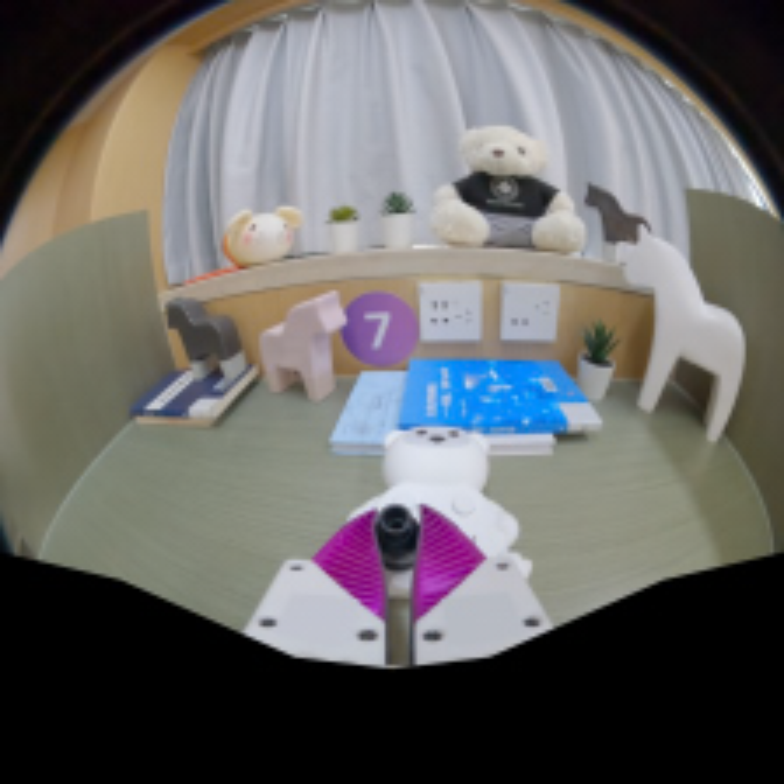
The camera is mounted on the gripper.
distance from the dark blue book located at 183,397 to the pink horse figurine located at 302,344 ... 23.6 centimetres.
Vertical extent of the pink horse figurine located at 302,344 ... 13.9 centimetres.
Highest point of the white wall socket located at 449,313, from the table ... 14.1 centimetres.
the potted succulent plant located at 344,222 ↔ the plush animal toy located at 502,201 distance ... 28.1 centimetres.
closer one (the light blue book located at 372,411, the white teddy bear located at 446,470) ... The white teddy bear.
